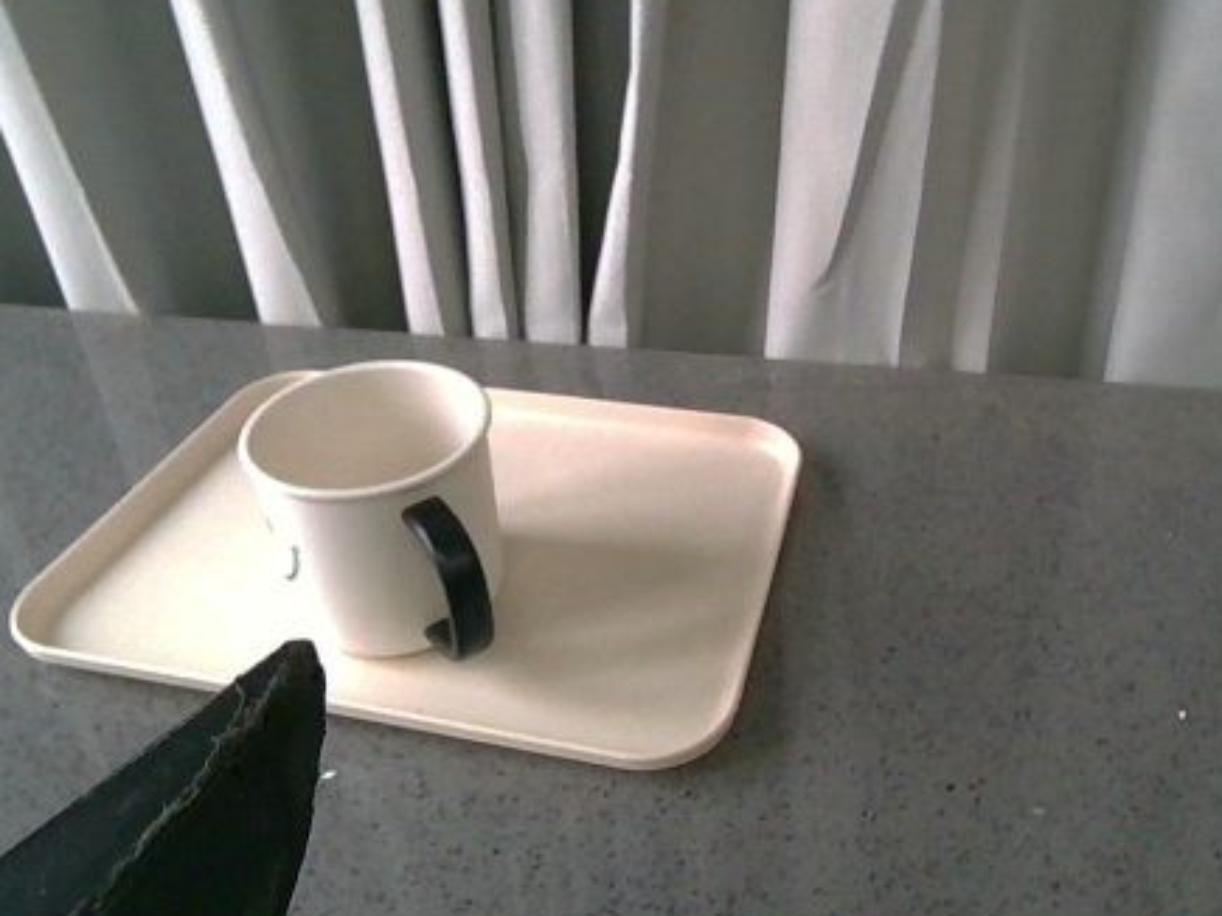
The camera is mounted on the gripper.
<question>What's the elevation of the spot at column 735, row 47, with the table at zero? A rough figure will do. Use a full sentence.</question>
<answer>The spot at column 735, row 47 is 176 mm above the table.</answer>
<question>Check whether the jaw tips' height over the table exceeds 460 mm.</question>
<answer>No.</answer>
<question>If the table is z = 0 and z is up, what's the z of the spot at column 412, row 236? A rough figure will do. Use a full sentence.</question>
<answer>Relative to the table, the height of the spot at column 412, row 236 is 67 mm.</answer>
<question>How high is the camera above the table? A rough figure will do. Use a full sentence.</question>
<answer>The lens's height over the table is 312 mm.</answer>
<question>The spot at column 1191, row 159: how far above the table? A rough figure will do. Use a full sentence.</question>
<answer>Relative to the table, the height of the spot at column 1191, row 159 is 135 mm.</answer>
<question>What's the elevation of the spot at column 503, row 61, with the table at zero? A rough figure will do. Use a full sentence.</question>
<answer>Measured up from the table, the spot at column 503, row 61 is at 167 mm.</answer>
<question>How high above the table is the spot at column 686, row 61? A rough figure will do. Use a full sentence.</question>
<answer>Relative to the table, the height of the spot at column 686, row 61 is 170 mm.</answer>
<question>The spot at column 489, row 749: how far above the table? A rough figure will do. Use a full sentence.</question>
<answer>Relative to the table, the height of the spot at column 489, row 749 is 0 mm.</answer>
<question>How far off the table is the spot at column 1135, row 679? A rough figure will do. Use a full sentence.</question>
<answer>The spot at column 1135, row 679 is 0 mm above the table.</answer>
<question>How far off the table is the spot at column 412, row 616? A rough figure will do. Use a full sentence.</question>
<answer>Measured up from the table, the spot at column 412, row 616 is at 35 mm.</answer>
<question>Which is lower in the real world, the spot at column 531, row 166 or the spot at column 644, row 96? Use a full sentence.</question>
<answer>Of the spot at column 531, row 166 and the spot at column 644, row 96, the spot at column 531, row 166 is lower.</answer>
